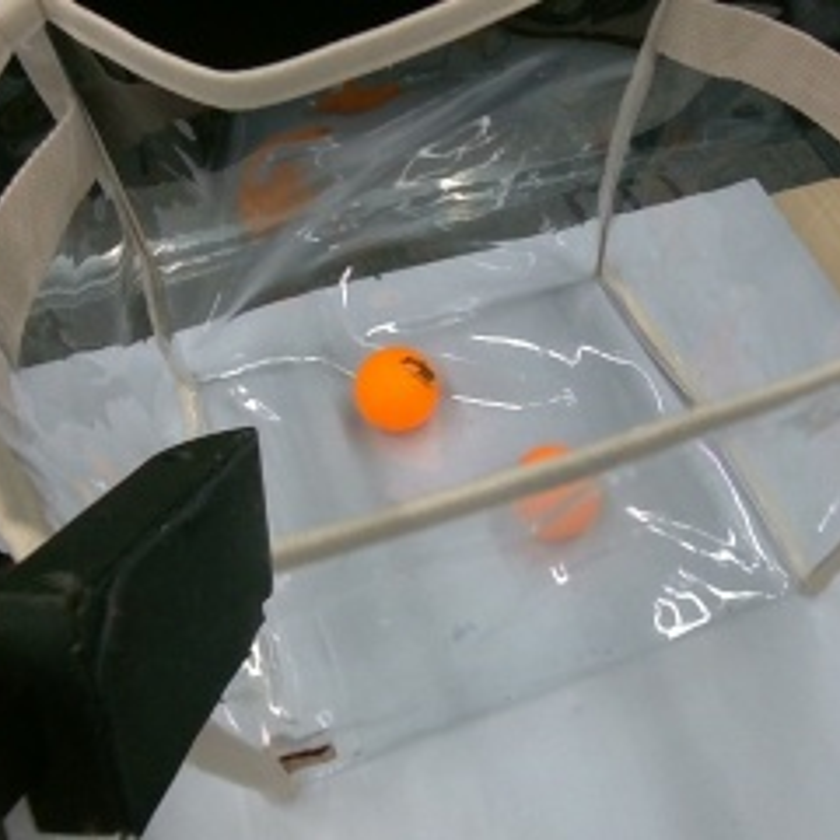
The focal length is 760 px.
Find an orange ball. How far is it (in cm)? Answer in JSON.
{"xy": [397, 383], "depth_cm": 36.2}
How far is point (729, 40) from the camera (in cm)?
27.4
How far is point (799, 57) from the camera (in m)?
0.267
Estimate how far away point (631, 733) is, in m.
0.312
